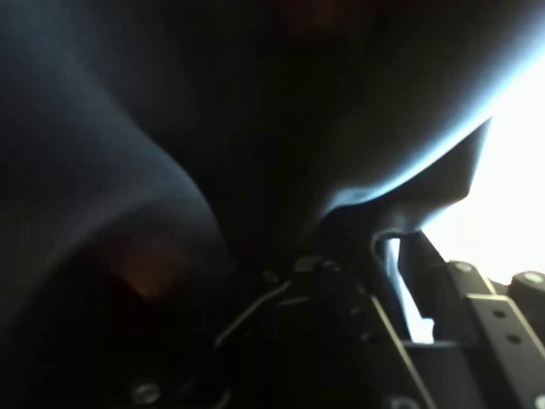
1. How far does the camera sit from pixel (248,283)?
about 0.121m
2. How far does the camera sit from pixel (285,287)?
about 0.118m
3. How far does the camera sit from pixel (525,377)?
about 0.075m
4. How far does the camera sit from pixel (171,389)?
about 0.083m
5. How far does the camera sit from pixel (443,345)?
about 0.095m
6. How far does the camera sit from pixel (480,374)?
about 0.085m
